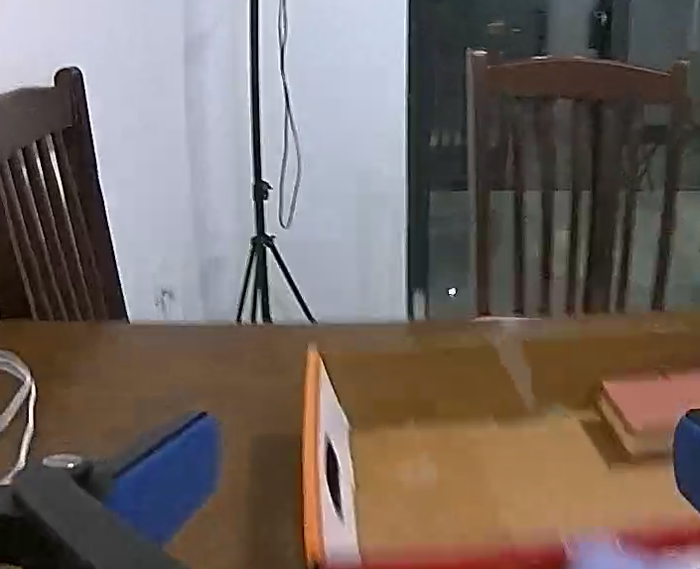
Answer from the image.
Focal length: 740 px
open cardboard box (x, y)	452,467
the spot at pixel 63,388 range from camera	0.6 m.
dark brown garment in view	False.
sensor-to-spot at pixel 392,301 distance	2.1 m.
